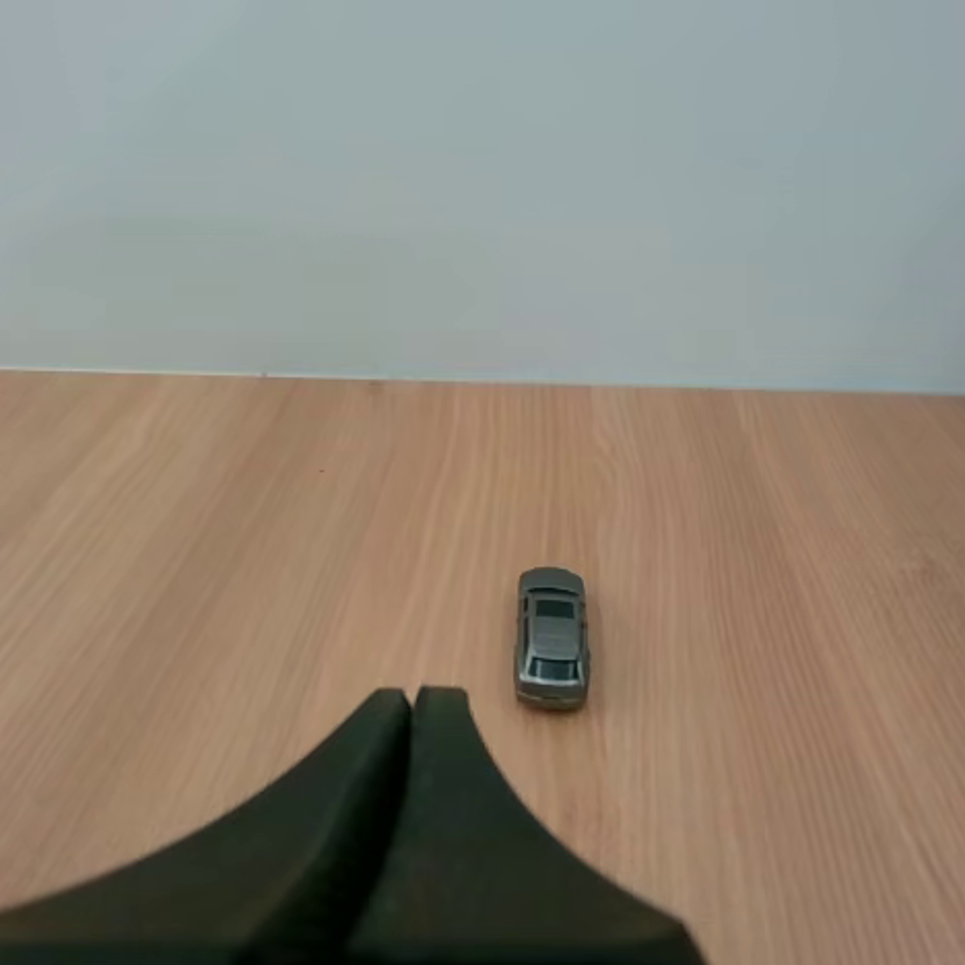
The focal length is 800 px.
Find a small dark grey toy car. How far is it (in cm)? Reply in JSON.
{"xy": [553, 654], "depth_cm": 27.2}
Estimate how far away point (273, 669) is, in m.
0.294
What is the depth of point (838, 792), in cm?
25.1
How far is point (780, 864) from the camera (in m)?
0.231
